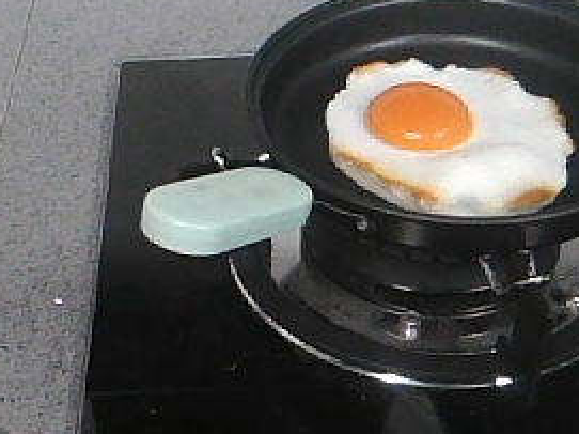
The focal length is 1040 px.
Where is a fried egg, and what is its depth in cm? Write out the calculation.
Position in the image: (454, 140)
Edge pixels: (328, 126), (570, 153)
Span in the image = sqrt((570 - 328)**2 + (153 - 126)**2) = 244 px
Physical span ~ 9.0 cm
Depth = focal length * physical span / span in the image = 1040 * 9.0 / 244 = 38.4 cm
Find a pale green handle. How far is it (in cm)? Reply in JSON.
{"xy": [210, 214], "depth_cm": 30.9}
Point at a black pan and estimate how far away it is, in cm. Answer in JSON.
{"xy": [571, 54], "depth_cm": 43.6}
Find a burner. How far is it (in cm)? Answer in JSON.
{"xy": [571, 296], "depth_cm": 42.0}
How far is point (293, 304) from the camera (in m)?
0.422
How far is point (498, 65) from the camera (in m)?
0.451
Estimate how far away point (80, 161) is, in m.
0.524
